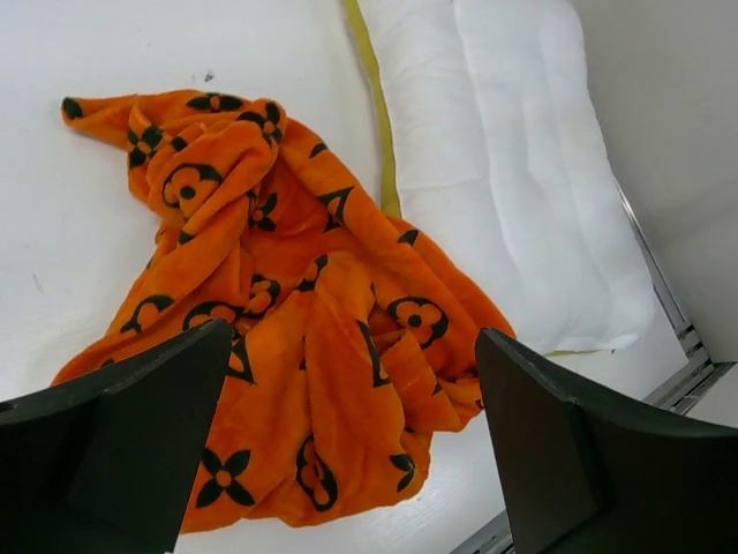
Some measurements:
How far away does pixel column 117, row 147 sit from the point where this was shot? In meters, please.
about 0.417 m
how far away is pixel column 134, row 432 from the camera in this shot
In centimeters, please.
about 9.2 cm
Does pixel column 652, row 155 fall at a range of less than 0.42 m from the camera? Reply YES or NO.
NO
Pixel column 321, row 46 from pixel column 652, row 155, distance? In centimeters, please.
about 54.0 cm
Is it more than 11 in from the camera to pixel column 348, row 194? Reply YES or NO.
YES
